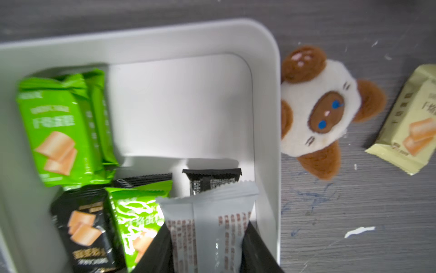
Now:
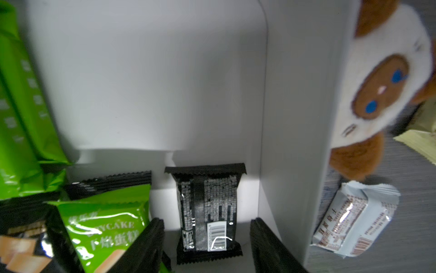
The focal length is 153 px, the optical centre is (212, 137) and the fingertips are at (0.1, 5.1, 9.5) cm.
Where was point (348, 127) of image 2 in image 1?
[309, 139]
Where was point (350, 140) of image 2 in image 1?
[313, 148]
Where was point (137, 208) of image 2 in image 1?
[163, 196]
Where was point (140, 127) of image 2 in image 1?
[166, 141]
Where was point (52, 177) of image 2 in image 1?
[109, 173]
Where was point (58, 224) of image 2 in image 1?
[109, 206]
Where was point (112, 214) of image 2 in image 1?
[145, 200]
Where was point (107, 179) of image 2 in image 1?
[141, 178]
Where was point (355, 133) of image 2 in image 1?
[315, 143]
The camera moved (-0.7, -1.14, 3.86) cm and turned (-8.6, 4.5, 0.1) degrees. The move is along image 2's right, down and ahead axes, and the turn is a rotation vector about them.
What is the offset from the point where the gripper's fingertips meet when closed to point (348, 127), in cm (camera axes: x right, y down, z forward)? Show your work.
In image 1: (309, 139)
Lens distortion: small
With the camera's turn undone = (309, 139) rotated by (8.6, -4.5, -0.1) degrees = (294, 116)
Shift in x = 294 − 348 = -54 px
Pixels from centre = 294 − 212 = 82 px
Depth = (focal length × move right − pixels from centre × move ahead) / shift = (153 × (-0.7) − 82 × 3.86) / (-54) = (-107.1 − 316.52) / (-54) = -423.62 / (-54) = 7.8 cm
Right of the camera = (x − centre x) × depth / focal length = (348 − 212) × 7.8 / 153 = 6.9 cm
Down from the camera = (y − centre y) × depth / focal length = (127 − 137) × 7.8 / 153 = -0.5 cm
From the fingertips = (right, down, depth) − fingertips = (6.9, -0.5, 7.8) − (0.1, 5.1, 9.5) = (6.8, -5.6, -1.7) cm
Between the fingers? no
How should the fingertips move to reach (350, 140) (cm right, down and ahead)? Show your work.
In image 1: (313, 148)
Lens distortion: small
With the camera's turn undone = (313, 148) rotated by (8.6, -4.5, -0.1) degrees = (297, 125)
Shift in x = 297 − 350 = -53 px
Pixels from centre = 297 − 212 = 85 px
Depth = (focal length × move right − pixels from centre × move ahead) / shift = (153 × (-0.7) − 85 × 3.86) / (-53) = (-107.1 − 328.1) / (-53) = -435.2 / (-53) = 8.2 cm
Right of the camera = (x − centre x) × depth / focal length = (350 − 212) × 8.2 / 153 = 7.4 cm
Down from the camera = (y − centre y) × depth / focal length = (140 − 137) × 8.2 / 153 = 0.2 cm
From the fingertips = (right, down, depth) − fingertips = (7.4, 0.2, 8.2) − (0.1, 5.1, 9.5) = (7.3, -4.9, -1.3) cm
Between the fingers? no
